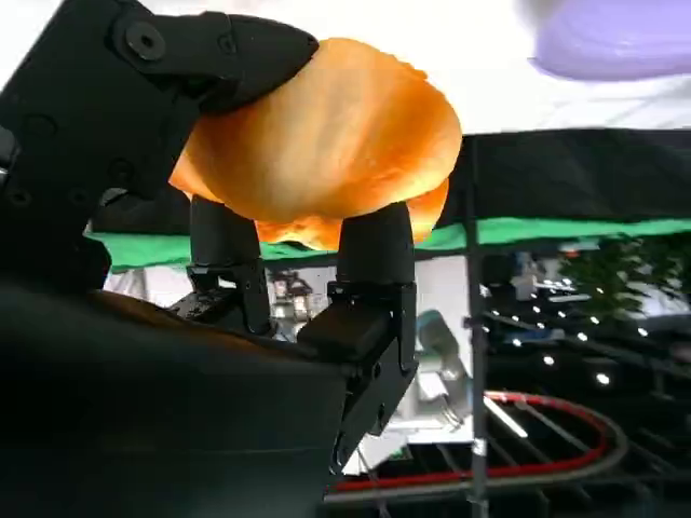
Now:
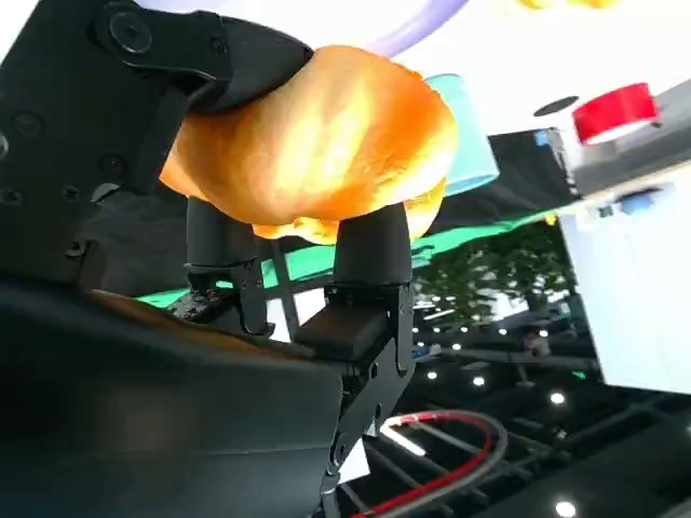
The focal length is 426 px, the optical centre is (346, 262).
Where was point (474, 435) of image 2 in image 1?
[587, 432]
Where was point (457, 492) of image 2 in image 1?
[556, 484]
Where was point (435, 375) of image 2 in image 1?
[552, 360]
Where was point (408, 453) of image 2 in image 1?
[509, 432]
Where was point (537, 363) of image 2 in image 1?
[680, 375]
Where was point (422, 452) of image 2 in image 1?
[524, 434]
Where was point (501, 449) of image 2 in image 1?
[617, 455]
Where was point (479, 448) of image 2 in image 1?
[590, 447]
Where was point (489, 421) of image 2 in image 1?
[607, 423]
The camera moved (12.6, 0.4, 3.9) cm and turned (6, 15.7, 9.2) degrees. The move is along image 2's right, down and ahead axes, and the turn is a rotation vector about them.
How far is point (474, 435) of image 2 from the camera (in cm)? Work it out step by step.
Same point in image 1: (587, 432)
Lens distortion: small
Without the rotation = (587, 432) rotated by (-6, -15.7, -9.2) degrees = (482, 433)
Parallax in x = 482 - 474 = 8 px, too small to triangulate
Depth by eye ≈ 522.2 cm
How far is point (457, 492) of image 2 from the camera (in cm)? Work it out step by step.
Same point in image 1: (556, 484)
Lens distortion: small
Without the rotation = (556, 484) rotated by (-6, -15.7, -9.2) degrees = (466, 491)
Parallax in x = 466 - 457 = 9 px, too small to triangulate
Depth by eye ≈ 394.1 cm
